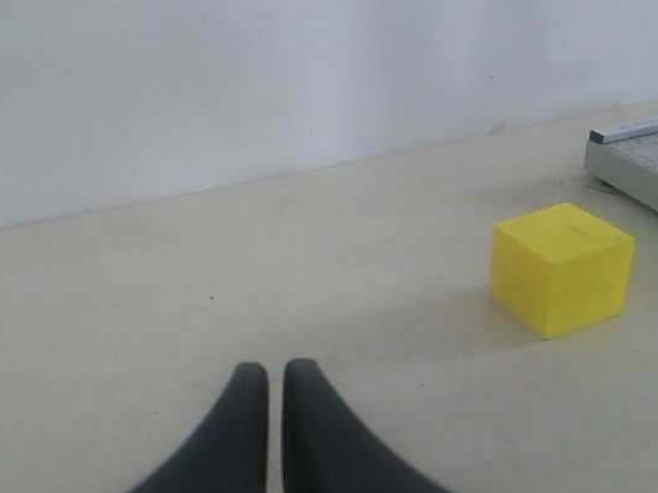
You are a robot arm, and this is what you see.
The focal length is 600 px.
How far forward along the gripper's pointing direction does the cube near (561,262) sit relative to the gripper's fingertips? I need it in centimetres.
24.8

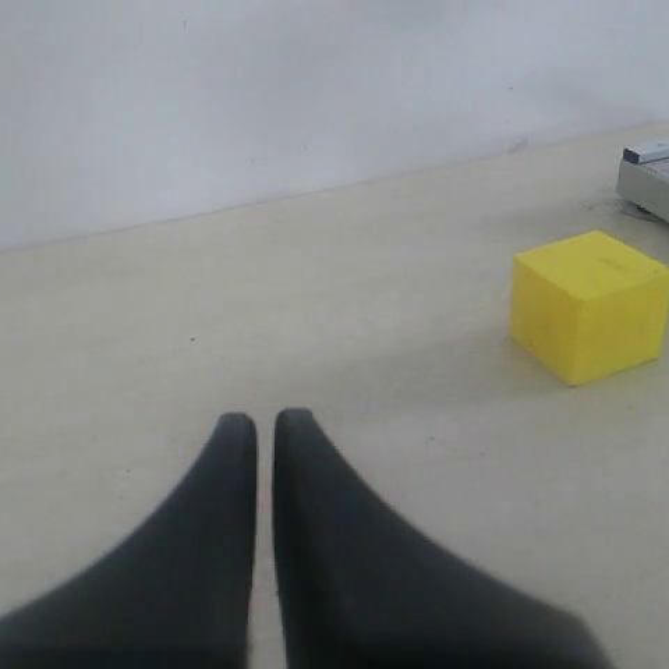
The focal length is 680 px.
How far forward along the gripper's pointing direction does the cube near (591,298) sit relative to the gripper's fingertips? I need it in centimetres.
24.8

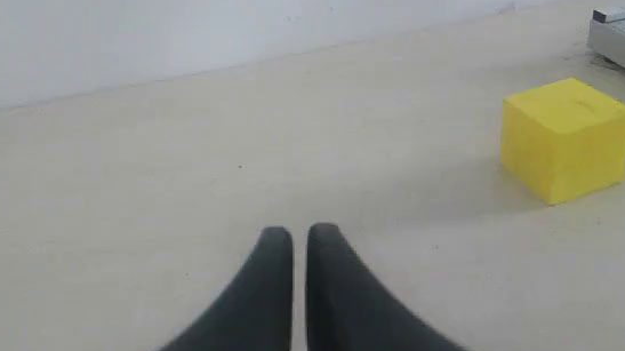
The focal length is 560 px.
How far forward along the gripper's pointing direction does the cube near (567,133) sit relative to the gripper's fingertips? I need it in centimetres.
24.8

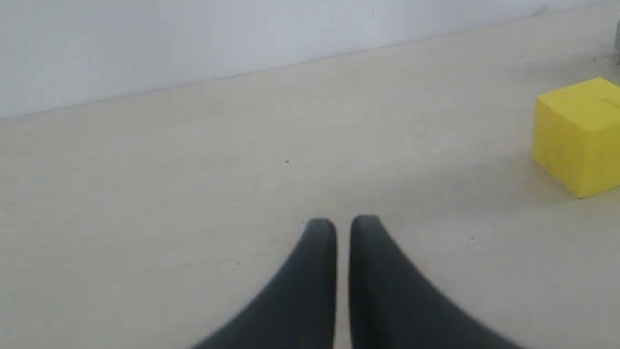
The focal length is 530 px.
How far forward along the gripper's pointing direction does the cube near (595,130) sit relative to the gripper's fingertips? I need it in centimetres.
24.9

